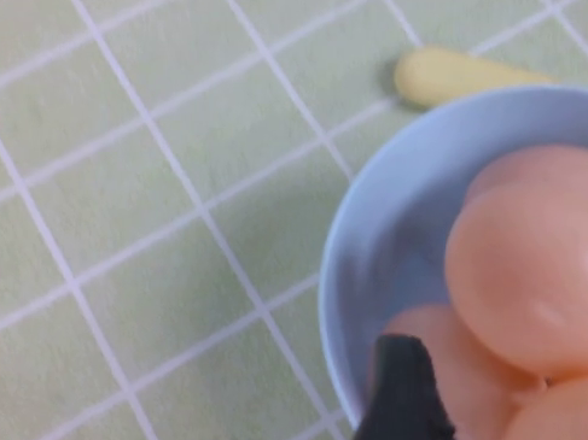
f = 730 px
Operator: Length of the straight line joining the surface at (252, 157) and the bowl near (407, 217)? Report lengths in m. Number only.
Robot: 0.067
Operator: Depth to the bowl near (407, 217), please. Report lengths in m. Number only.
Robot: 0.225
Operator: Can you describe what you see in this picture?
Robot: I see a light blue bowl holding several rounded peach-orange objects on a green surface with a pale grid of lines, with a yellowish object beside the bowl and a dark gripper tip at the bottom edge.
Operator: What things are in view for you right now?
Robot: A bowl, rounded orange objects, a yellowish object, a checked green surface and a dark gripper tip.
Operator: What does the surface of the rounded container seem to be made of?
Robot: It seems to be made of smooth plastic.
